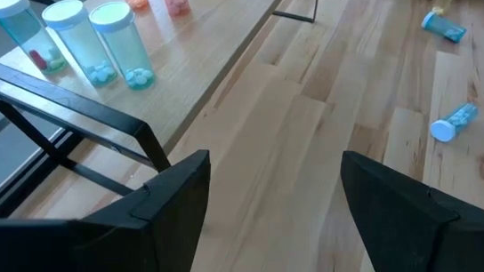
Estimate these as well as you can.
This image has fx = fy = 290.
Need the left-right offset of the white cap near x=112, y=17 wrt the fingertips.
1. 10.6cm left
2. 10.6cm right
1
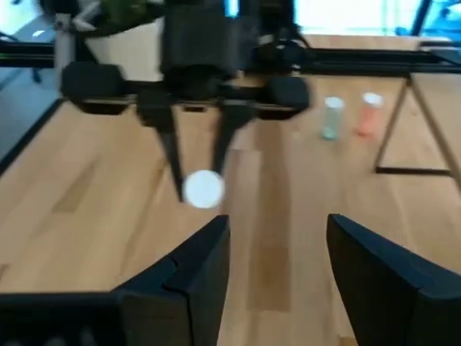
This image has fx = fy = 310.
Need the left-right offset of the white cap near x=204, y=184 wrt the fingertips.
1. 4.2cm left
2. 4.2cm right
1
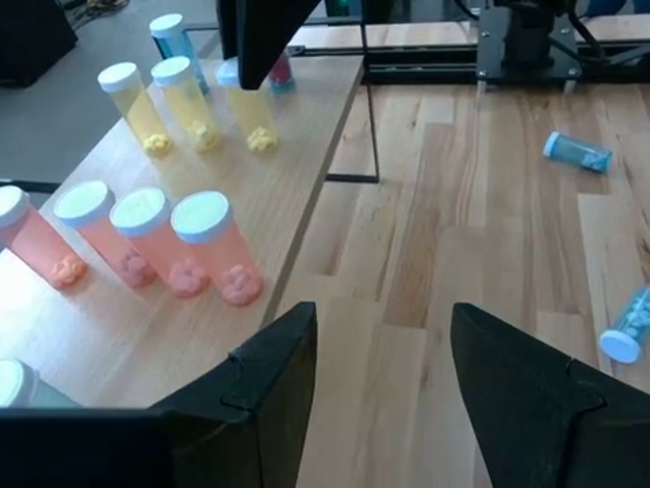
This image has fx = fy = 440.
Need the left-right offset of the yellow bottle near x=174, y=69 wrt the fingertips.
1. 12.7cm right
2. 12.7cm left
2
